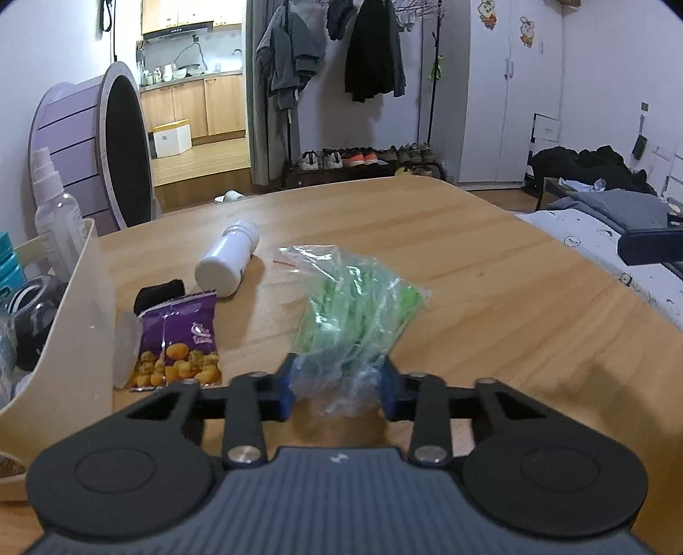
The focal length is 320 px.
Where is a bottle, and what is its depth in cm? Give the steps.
Position in the image: (228, 261)
Endpoints: (209, 248), (247, 265)
Apparent span = √((247 − 209)² + (265 − 248)²) = 42 px
Physical span ≈ 3.0 cm
Distance from the camera = focal length × physical span ÷ apparent span = 320 × 3.0 ÷ 42 = 22.9 cm
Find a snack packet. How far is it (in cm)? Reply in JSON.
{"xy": [177, 342], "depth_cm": 16.7}
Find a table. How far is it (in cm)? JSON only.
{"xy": [491, 273], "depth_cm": 25.4}
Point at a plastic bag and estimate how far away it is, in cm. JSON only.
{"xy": [354, 312], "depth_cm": 16.6}
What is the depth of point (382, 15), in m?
1.244
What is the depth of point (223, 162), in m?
2.072
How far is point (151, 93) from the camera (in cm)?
239.7
